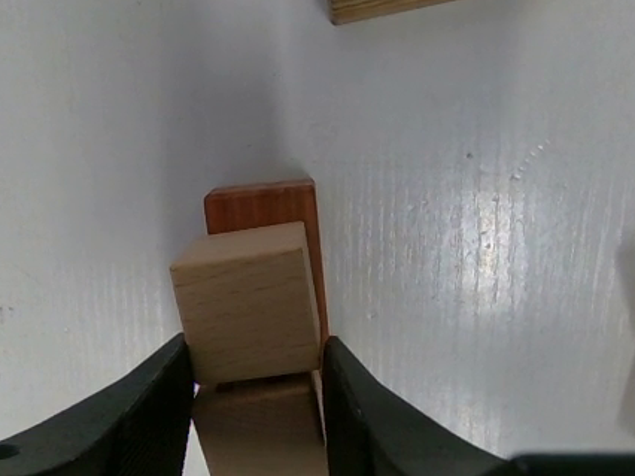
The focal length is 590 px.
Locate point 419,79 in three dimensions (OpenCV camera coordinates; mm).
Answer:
(27, -42, 159)

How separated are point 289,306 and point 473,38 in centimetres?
8.7

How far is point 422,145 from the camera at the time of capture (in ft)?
0.536

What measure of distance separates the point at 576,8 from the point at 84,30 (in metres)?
0.128

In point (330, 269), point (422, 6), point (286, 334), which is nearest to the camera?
point (286, 334)

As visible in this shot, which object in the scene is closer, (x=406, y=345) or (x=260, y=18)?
(x=260, y=18)

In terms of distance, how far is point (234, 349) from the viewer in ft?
0.422

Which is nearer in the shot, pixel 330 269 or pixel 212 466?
pixel 212 466

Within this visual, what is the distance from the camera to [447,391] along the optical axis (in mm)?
181

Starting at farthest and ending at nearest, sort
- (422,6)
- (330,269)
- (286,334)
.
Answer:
(330,269), (422,6), (286,334)

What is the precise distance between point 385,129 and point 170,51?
61mm

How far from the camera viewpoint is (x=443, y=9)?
0.155 m

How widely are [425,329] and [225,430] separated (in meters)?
0.072

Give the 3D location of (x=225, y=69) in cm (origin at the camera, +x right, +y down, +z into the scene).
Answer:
(-2.5, -4.5, 15.8)

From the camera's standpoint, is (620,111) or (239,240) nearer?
(239,240)

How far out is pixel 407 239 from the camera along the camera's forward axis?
170 millimetres

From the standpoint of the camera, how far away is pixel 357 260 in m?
0.171

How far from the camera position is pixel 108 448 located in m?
0.075

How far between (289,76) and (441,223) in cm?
5.8

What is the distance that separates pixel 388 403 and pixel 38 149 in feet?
0.407

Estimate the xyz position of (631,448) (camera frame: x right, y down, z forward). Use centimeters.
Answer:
(9.9, 6.7, 18.6)

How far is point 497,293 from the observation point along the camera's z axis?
174 mm

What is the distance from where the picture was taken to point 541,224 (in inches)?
6.66
